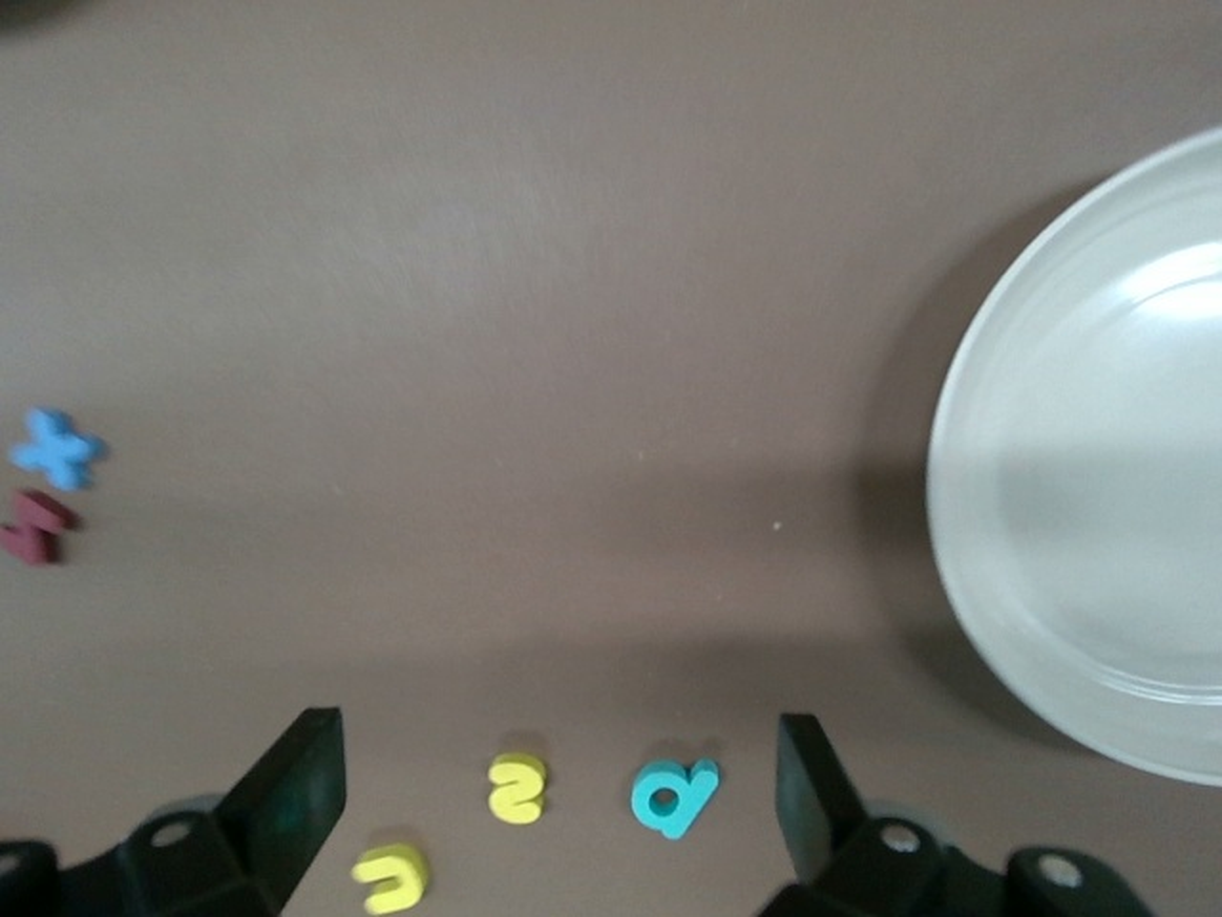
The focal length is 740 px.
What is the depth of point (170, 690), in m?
0.292
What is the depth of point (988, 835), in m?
0.263
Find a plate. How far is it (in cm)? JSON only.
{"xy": [1075, 447], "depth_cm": 23.6}
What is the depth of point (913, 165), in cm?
23.5
